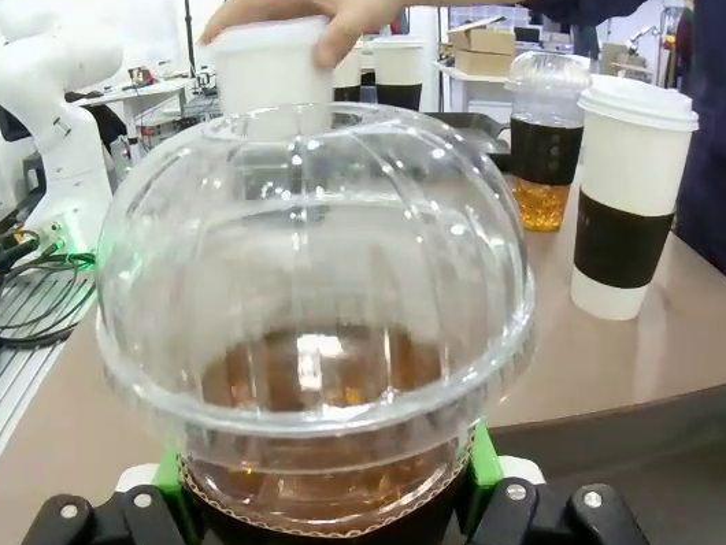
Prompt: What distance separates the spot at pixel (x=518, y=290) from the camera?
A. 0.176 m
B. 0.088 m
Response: B.

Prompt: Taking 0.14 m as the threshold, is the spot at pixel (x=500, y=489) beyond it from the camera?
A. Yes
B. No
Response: B.

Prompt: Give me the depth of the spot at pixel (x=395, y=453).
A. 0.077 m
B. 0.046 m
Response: A.

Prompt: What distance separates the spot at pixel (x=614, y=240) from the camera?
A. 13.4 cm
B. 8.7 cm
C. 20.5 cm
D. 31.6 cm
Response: D.

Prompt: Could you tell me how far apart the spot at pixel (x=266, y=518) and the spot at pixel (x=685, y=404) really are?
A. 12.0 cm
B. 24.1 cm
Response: B.

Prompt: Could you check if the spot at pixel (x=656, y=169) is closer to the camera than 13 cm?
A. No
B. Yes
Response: A.

